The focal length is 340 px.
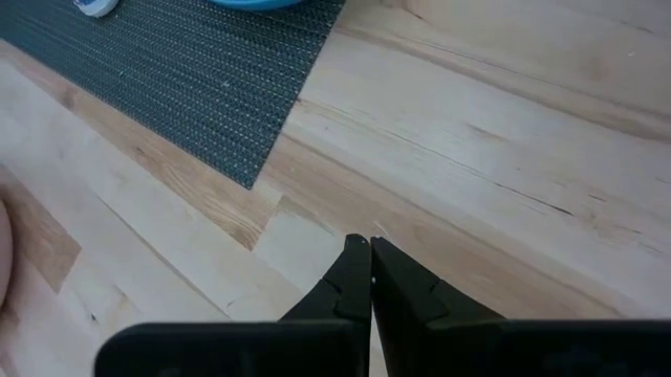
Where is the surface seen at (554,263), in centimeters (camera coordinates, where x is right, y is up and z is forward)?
(10.3, -3.4, 15.9)

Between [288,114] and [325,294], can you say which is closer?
[325,294]

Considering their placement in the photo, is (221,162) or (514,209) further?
(221,162)

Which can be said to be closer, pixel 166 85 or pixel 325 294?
pixel 325 294

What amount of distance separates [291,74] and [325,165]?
70 millimetres

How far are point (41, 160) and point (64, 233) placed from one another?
0.273ft

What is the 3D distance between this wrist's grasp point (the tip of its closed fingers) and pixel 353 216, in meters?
0.089

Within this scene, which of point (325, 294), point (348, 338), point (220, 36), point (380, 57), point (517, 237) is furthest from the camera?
point (220, 36)

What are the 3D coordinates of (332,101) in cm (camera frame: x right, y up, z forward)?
(-0.2, 5.7, 21.5)

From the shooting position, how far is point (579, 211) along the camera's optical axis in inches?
6.26

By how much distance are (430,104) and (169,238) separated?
20.0 centimetres

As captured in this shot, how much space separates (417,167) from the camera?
0.189 metres

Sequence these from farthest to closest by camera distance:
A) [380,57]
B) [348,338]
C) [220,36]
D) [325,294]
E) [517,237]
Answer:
[220,36] → [380,57] → [517,237] → [325,294] → [348,338]

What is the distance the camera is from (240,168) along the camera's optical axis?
23.2 centimetres

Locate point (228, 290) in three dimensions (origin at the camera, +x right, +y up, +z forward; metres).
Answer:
(-0.070, -0.065, 0.221)

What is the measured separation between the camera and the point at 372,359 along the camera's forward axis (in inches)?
7.13

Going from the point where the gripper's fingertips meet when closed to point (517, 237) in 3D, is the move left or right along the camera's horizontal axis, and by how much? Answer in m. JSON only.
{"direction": "right", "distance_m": 0.079}

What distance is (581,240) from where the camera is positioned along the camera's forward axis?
0.157 meters

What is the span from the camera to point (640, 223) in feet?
0.493

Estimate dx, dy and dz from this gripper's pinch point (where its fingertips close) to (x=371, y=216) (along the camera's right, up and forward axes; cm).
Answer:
(1.0, 0.4, 8.5)

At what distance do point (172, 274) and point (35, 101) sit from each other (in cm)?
25.6

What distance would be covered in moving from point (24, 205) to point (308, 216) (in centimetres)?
29.4

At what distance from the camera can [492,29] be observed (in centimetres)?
18.6

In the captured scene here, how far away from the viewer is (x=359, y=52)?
0.214m

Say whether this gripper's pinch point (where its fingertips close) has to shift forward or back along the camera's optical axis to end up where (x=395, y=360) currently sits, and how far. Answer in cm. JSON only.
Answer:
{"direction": "back", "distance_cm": 3.3}

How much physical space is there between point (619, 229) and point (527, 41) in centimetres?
10.4

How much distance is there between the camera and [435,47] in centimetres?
19.6
